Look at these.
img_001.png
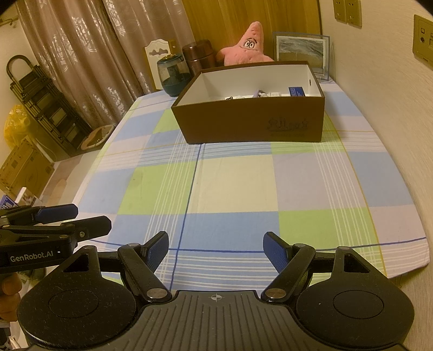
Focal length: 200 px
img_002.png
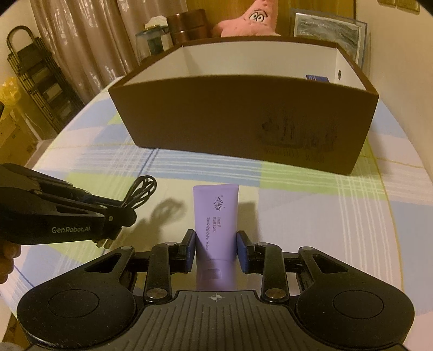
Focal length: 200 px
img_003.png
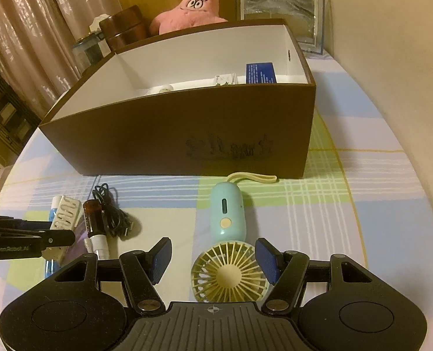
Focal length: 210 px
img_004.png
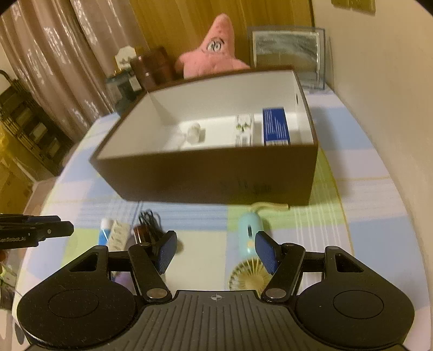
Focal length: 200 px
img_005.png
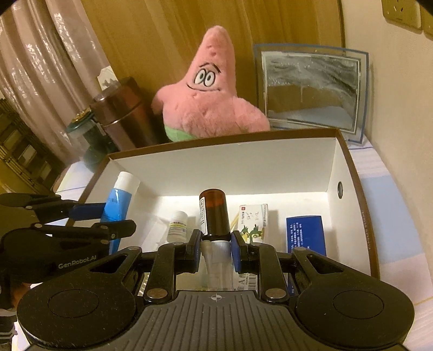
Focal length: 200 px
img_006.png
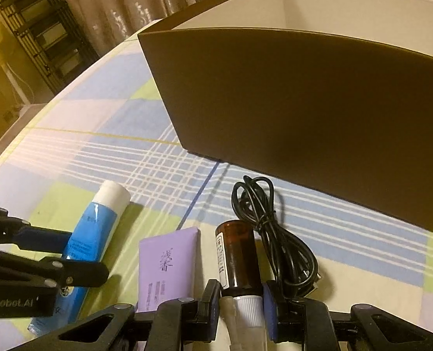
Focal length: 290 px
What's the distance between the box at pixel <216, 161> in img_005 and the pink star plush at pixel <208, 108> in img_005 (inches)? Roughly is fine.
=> Just about 4 inches.
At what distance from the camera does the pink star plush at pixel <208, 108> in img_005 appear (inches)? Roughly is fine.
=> That's 12 inches.
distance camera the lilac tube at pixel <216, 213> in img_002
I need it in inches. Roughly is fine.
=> Approximately 6 inches.
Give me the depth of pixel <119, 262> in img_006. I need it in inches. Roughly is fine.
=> Looks like 8 inches.
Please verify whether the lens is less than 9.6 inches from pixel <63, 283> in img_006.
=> yes
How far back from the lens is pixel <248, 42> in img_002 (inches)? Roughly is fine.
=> About 13 inches from the camera.
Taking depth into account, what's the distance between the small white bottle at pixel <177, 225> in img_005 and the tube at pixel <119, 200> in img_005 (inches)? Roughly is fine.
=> Just about 4 inches.
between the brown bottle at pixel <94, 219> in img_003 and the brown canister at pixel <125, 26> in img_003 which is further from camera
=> The brown canister is further.
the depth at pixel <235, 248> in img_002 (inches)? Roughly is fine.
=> Estimated at 5 inches.
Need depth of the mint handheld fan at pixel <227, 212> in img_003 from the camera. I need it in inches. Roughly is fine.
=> I'd estimate 8 inches.
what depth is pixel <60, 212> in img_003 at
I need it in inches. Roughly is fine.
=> Close to 9 inches.
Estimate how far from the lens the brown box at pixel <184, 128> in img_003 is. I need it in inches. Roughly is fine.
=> 8 inches.
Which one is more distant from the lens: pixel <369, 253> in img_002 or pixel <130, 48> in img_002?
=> It's pixel <130, 48> in img_002.
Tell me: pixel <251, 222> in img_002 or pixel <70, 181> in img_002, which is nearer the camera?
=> Pixel <251, 222> in img_002 is closer.
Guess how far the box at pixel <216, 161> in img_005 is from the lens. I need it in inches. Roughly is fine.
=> Estimated at 11 inches.
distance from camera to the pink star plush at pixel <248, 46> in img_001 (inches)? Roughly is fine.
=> I'd estimate 23 inches.
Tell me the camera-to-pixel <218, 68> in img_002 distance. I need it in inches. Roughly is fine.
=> Approximately 16 inches.
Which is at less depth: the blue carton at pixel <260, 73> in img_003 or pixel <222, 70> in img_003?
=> The blue carton at pixel <260, 73> in img_003 is closest.
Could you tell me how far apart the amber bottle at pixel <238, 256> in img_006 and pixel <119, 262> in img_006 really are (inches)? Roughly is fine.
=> Best guess: 4 inches.
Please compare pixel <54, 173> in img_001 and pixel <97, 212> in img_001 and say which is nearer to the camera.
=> Pixel <97, 212> in img_001, it seems.
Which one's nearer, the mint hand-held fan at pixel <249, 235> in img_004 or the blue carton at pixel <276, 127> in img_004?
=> I'd say the mint hand-held fan.
